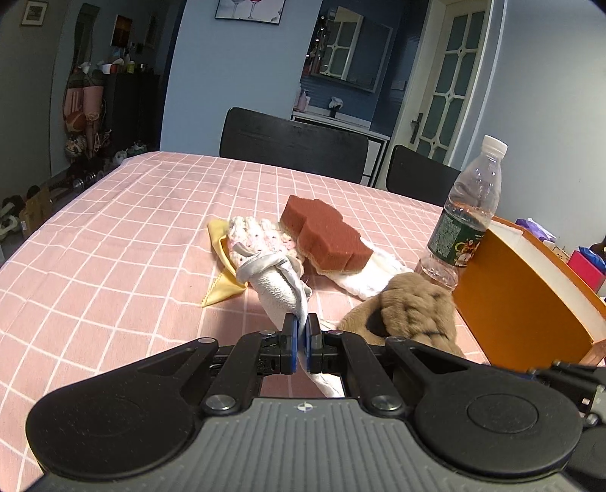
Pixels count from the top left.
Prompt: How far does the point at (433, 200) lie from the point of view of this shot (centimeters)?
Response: 87.8

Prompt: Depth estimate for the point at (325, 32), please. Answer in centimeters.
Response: 177.4

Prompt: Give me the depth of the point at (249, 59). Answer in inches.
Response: 61.3

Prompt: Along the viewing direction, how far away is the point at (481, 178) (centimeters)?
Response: 27.6

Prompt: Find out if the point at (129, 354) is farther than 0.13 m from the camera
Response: Yes.

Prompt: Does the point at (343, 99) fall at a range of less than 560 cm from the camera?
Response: Yes.

